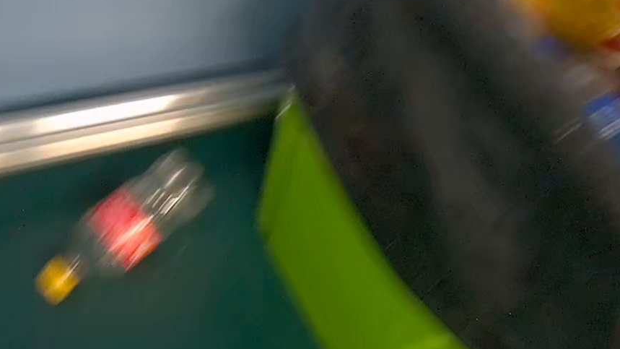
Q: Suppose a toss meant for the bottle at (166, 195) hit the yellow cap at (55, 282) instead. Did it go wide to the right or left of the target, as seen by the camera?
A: left
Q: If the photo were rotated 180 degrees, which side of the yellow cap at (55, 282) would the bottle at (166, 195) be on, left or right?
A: left
